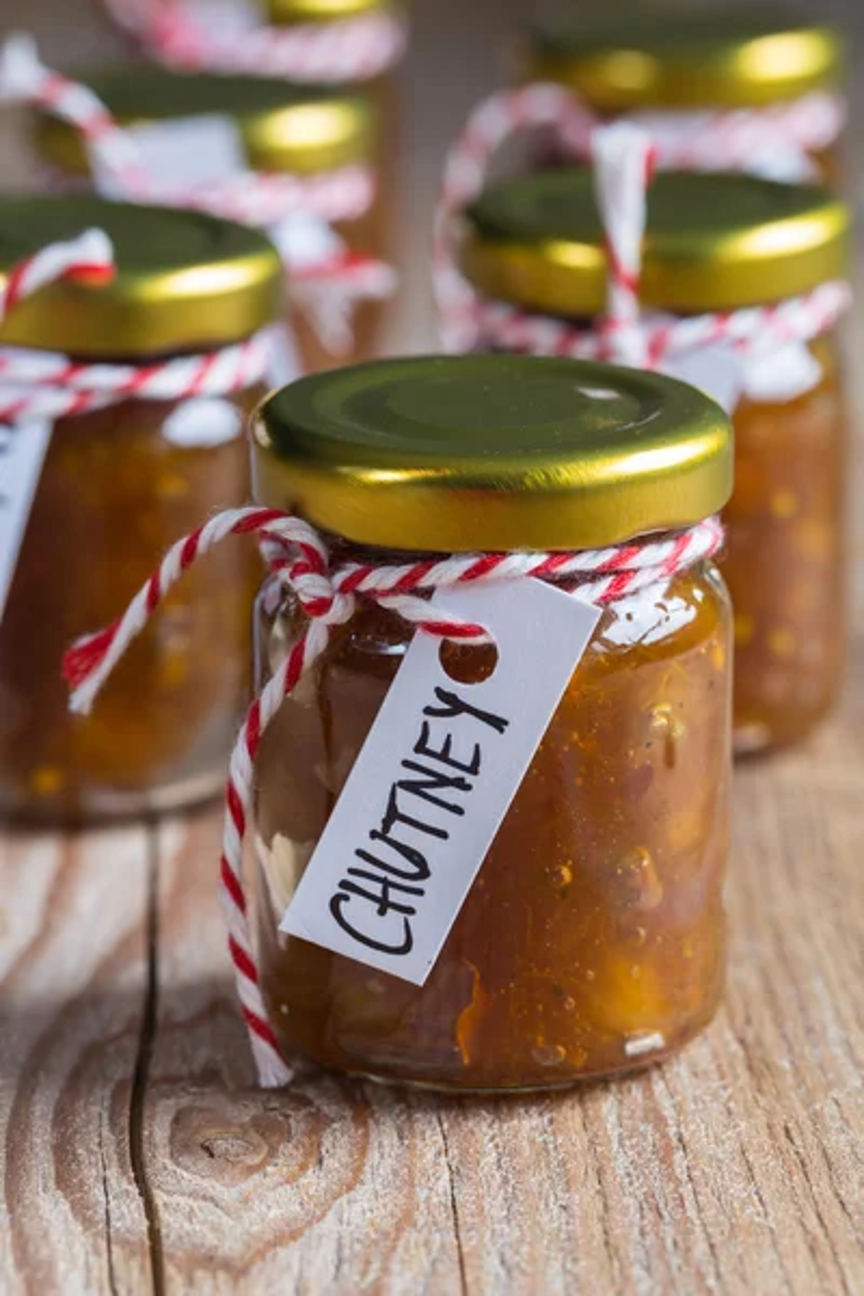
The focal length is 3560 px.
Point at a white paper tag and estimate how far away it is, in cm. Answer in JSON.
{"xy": [437, 780], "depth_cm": 35.9}
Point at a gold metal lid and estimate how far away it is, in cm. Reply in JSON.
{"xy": [491, 454], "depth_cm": 35.4}
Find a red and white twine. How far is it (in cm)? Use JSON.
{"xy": [331, 612], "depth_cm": 35.8}
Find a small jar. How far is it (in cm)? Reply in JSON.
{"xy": [603, 759], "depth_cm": 36.1}
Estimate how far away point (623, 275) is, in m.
0.427
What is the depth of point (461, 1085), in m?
0.370
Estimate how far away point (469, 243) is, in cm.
44.8
